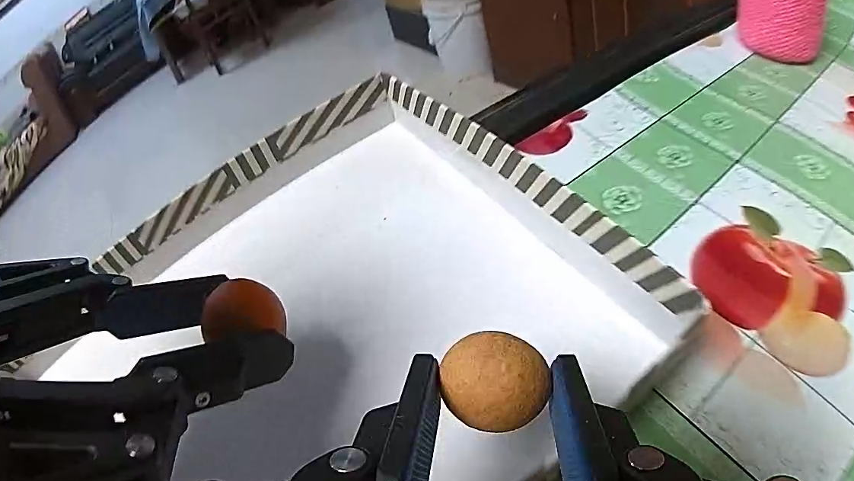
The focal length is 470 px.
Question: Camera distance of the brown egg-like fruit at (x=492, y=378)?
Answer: 105 millimetres from the camera.

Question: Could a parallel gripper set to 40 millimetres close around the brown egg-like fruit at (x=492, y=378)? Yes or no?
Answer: Yes.

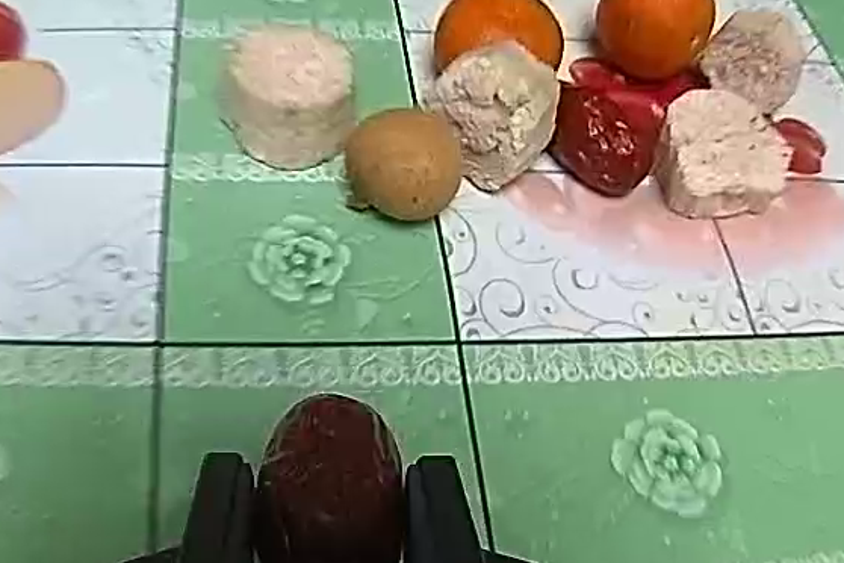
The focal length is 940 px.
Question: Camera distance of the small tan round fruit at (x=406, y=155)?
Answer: 187 millimetres from the camera.

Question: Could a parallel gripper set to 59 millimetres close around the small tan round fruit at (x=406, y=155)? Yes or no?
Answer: Yes.

